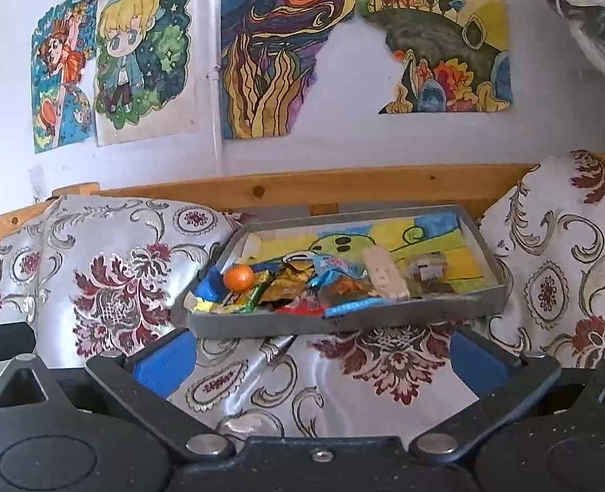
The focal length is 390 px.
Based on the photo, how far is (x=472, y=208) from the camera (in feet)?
1.902

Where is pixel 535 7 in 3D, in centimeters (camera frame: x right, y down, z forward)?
(41.4, -42.8, 51.5)

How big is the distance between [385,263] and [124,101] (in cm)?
64.1

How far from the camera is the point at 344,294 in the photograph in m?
0.394

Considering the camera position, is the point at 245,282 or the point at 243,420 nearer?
the point at 243,420

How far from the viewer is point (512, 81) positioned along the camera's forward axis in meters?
0.570

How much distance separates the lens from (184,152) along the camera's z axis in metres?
0.736

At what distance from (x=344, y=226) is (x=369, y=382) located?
321mm

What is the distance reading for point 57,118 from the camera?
0.787 m

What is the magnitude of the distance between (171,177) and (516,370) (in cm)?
76.4

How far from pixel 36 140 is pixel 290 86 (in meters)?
0.689

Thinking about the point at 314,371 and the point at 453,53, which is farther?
the point at 453,53

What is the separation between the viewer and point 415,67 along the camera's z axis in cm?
60.6

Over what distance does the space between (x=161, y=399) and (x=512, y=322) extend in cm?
37.2

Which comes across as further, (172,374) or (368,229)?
(368,229)

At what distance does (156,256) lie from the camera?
51.9 cm

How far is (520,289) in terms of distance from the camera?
1.259 ft

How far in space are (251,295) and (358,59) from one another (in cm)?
44.3

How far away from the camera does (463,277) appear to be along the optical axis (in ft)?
1.481

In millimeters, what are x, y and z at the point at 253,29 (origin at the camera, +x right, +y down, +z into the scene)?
(-96, -398, 643)

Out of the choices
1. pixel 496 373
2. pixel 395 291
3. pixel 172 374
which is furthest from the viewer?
pixel 395 291

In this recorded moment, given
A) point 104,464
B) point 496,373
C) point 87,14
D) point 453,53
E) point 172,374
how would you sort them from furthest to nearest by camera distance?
point 87,14
point 453,53
point 172,374
point 496,373
point 104,464

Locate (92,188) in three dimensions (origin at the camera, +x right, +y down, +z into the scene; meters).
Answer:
(-0.452, -0.119, 0.747)
